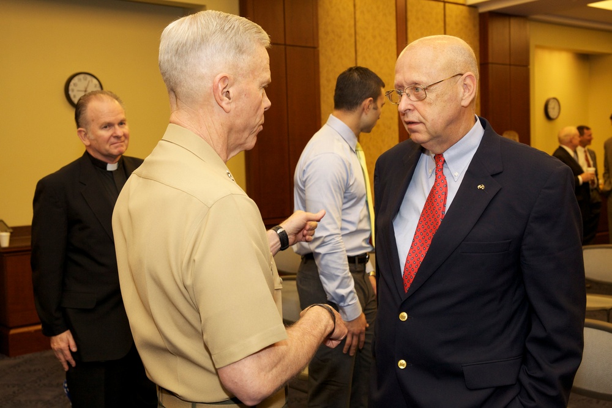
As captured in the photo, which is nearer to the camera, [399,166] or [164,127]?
[399,166]

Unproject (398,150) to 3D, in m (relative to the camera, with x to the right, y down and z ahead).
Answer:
(0.35, -0.20, 2.09)

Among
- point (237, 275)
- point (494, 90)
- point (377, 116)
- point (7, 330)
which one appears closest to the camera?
point (237, 275)

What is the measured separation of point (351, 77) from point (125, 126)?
1261 mm

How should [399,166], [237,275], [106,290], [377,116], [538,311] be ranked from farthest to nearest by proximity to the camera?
[377,116] > [106,290] > [399,166] > [538,311] > [237,275]

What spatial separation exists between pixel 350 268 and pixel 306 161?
2.07 feet

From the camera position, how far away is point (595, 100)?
1226cm

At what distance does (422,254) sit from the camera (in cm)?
174

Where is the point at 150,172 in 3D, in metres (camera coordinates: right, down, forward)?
(-0.39, -0.08, 1.38)

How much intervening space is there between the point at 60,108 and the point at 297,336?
555cm

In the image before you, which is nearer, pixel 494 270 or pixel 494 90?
pixel 494 270

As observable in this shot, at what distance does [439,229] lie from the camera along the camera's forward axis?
1.64 meters

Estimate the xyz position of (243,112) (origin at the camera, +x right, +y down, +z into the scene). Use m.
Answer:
(-0.16, -0.23, 1.41)

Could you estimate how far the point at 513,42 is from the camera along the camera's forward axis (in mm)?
9609

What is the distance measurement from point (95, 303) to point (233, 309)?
1653 mm

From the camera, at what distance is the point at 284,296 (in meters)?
3.77

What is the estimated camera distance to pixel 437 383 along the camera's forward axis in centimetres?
165

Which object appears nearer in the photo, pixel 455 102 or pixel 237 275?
pixel 237 275

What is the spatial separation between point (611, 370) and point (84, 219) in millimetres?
2374

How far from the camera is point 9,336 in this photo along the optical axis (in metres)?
4.96

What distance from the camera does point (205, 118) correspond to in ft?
4.55

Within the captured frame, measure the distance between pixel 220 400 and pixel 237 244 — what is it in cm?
42

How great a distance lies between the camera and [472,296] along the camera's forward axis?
161 centimetres
